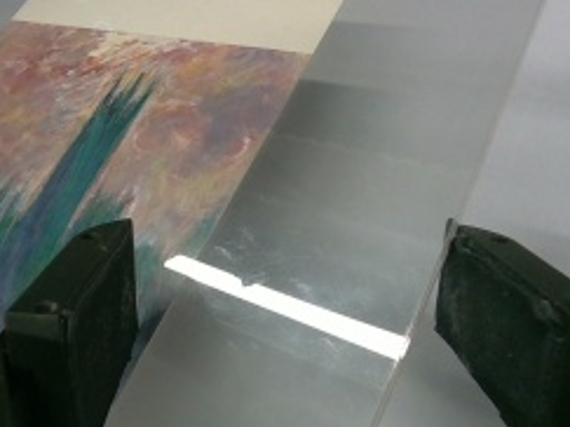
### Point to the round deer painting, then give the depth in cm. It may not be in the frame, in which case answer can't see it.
can't see it

